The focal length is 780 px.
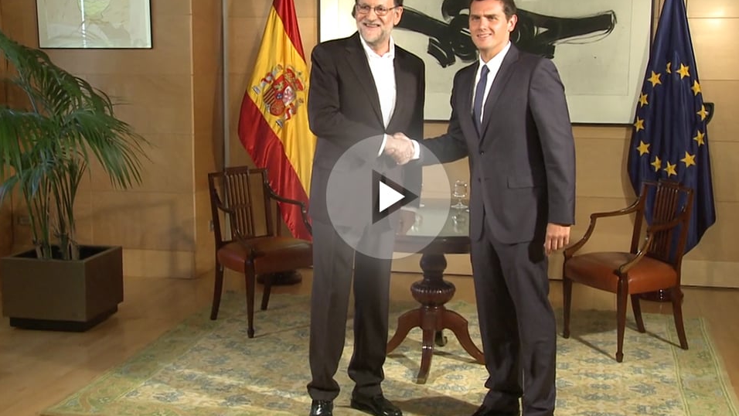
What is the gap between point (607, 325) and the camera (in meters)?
4.35

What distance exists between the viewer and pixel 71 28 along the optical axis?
17.3 feet

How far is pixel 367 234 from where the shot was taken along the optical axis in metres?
2.93

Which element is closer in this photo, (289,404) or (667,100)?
(289,404)

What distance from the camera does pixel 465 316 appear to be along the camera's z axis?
14.9 feet

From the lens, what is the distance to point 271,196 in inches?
185

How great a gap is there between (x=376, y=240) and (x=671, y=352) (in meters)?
1.87

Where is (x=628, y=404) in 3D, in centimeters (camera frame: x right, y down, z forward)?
(108, 82, 326)

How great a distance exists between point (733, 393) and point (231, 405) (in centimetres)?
214

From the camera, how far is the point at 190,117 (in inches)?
205

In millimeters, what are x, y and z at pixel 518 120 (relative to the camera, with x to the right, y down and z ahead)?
(515, -304, 2692)

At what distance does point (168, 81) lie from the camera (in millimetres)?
5199

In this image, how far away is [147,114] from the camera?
5261 mm

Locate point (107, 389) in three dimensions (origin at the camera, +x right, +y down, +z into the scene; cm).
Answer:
(-112, 78, 340)

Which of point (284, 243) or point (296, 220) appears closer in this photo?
point (284, 243)

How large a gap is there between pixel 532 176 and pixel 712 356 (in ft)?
5.95

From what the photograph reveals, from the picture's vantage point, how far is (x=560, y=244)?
268 cm

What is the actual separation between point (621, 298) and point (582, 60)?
1.95 m

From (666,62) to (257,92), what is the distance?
8.80ft

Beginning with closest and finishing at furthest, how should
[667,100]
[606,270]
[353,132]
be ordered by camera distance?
[353,132], [606,270], [667,100]

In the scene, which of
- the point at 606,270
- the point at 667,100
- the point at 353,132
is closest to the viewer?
the point at 353,132

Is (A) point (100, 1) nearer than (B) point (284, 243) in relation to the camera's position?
No

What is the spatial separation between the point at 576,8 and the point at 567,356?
240cm
